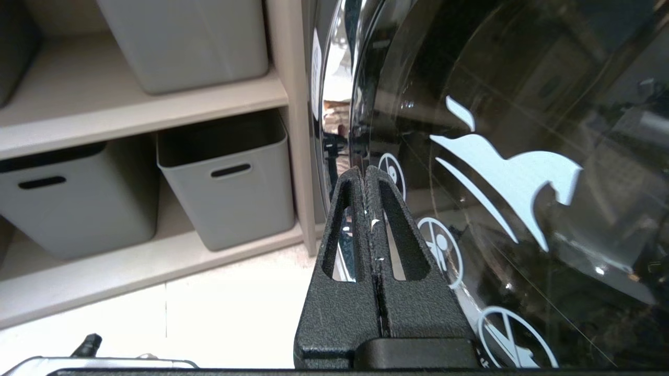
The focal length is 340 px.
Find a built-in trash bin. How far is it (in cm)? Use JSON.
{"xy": [223, 165], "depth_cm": 67.3}
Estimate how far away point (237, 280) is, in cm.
85.5
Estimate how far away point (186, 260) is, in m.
0.851
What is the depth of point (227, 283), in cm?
85.0
